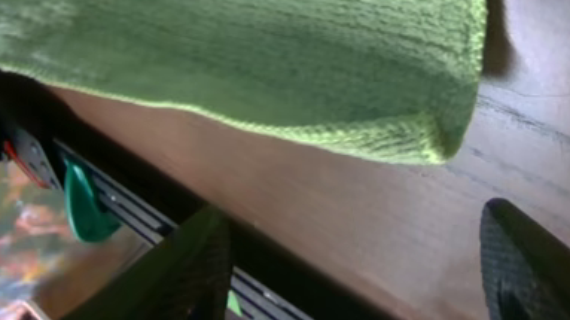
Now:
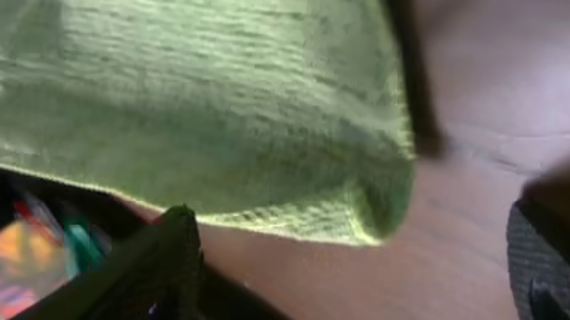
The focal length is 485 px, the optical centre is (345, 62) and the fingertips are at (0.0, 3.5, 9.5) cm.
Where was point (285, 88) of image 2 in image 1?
[367, 44]
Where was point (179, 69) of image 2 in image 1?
[259, 24]
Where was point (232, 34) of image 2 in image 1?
out of view
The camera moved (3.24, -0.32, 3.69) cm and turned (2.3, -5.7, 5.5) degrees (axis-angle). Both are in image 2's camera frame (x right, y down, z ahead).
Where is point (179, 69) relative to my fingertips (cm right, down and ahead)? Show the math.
Match in image 1: (259, 24)
Lens distortion: small
Without the rotation = (259, 24) rotated by (-2.3, 5.7, -5.5) degrees = (306, 50)
Parallax in x = 306 - 179 = 127 px
Pixels from centre = 306 - 345 = -39 px
Depth = (focal length * move right - pixels from centre * move ahead) / parallax = (485 * 3.24 - (-39) * 3.69) / 127 = (1571.4 - (-143.91)) / 127 = 1715.31 / 127 = 13.5 cm
Right of the camera = (x - centre x) * depth / focal length = (179 - 345) * 13.5 / 485 = -4.6 cm
Down from the camera = (y - centre y) * depth / focal length = (69 - 62) * 13.5 / 485 = 0.2 cm
From the fingertips = (right, down, depth) - fingertips = (-4.6, 0.2, 13.5) - (0.0, 3.5, 9.5) = (-4.6, -3.3, 4.0) cm
Between the fingers? no
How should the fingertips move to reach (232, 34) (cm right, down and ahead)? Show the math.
Match in image 1: out of view, so can't triangulate
Estimated depth ~ 11.5 cm
Right of the camera = (x - centre x) * depth / focal length = (232 - 345) * 11.5 / 485 = -2.7 cm
Down from the camera = (y - centre y) * depth / focal length = (34 - 62) * 11.5 / 485 = -0.7 cm
From the fingertips = (right, down, depth) - fingertips = (-2.7, -0.7, 11.5) - (0.0, 3.5, 9.5) = (-2.7, -4.2, 2.0) cm
Between the fingers? no
